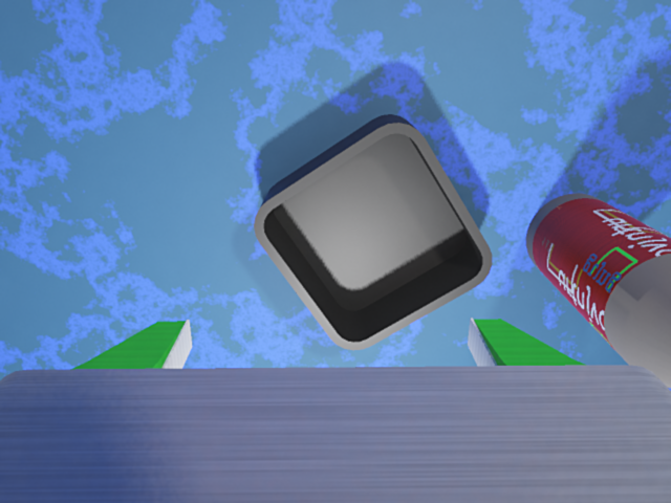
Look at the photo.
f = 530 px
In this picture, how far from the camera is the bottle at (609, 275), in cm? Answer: About 28.7 centimetres.
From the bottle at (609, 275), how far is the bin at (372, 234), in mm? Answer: 166 millimetres or so.
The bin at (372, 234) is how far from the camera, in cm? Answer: 40.0 centimetres, roughly.
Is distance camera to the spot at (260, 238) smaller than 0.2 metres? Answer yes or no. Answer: no
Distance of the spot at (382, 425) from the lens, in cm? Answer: Somewhere near 6.8 centimetres.
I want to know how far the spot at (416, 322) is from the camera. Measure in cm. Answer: Looks like 42.8 centimetres.
